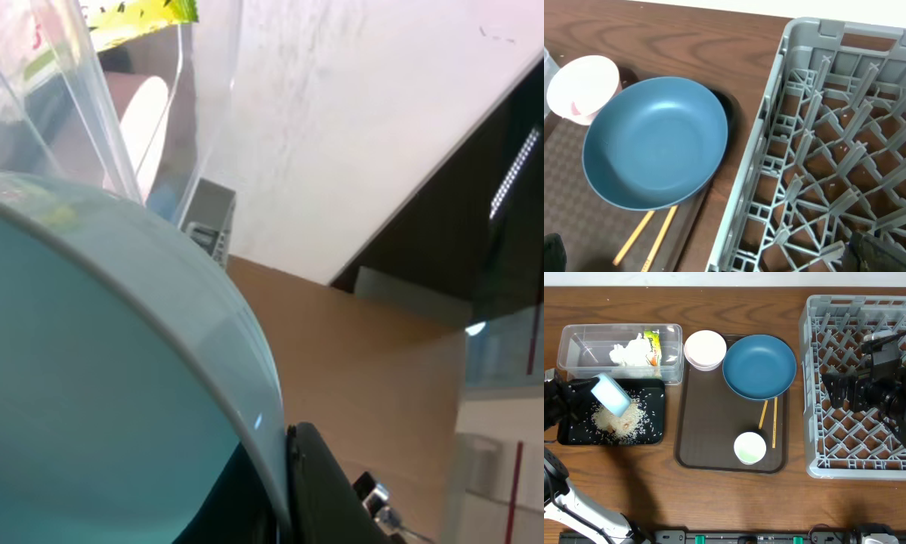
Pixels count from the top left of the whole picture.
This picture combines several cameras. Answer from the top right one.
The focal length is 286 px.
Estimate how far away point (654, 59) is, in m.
0.512
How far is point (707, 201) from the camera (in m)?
0.384
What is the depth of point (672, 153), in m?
0.416
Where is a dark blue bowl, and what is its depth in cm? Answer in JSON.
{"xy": [655, 140], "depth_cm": 43.0}
